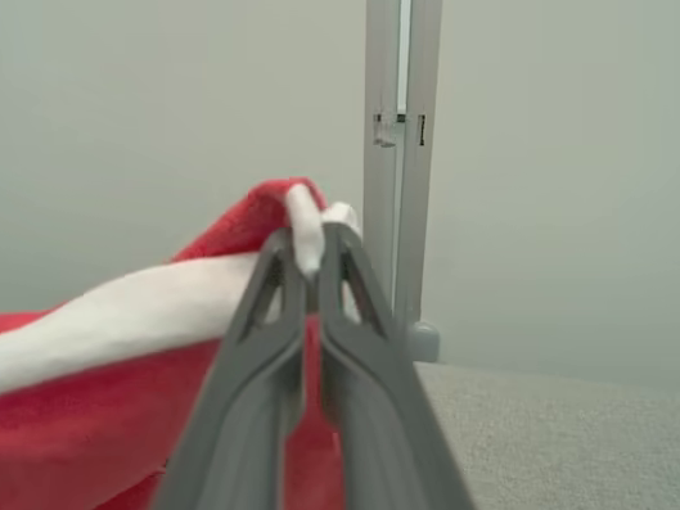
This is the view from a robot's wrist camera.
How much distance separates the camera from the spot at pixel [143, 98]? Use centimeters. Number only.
74.6

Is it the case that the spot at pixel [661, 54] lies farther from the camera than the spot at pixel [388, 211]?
No.

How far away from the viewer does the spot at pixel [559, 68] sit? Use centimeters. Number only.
65.8

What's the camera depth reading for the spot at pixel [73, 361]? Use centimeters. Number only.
11.6

